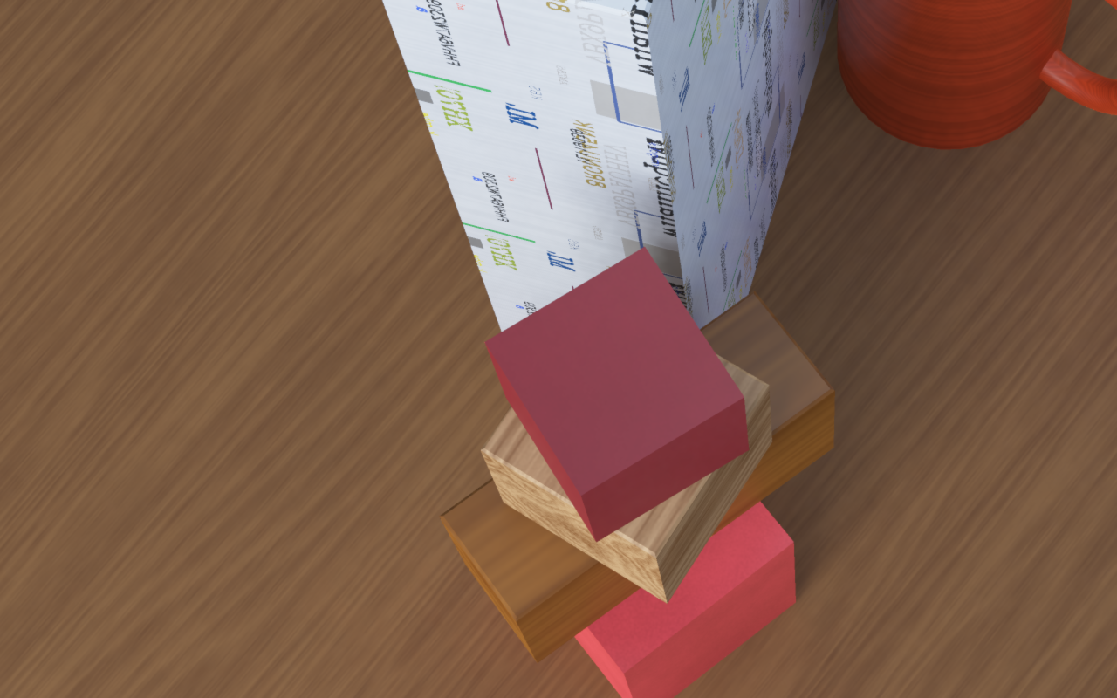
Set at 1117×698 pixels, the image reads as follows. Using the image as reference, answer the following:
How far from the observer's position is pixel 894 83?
732 mm

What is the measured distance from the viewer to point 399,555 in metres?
0.741

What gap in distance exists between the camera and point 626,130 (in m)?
0.538

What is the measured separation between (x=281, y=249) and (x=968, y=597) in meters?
0.228

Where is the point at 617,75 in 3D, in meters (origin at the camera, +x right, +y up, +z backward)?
(0.012, 0.054, -0.511)

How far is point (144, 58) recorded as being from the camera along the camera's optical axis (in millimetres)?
799

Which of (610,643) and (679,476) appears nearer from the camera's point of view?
(679,476)

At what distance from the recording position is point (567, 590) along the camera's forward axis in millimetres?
615

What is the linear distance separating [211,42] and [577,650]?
224 mm

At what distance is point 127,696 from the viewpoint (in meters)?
0.736

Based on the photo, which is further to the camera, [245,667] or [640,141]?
[245,667]

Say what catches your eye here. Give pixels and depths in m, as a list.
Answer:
- block (620, 393): 0.533 m

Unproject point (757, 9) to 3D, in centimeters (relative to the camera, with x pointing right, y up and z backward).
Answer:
(4.8, 8.2, -62.1)

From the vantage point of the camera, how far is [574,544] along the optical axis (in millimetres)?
609

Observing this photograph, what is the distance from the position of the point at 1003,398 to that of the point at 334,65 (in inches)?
8.94

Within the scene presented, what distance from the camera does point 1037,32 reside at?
70.4 cm

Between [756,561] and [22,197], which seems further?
[22,197]

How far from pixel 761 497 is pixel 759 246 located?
4.48 inches
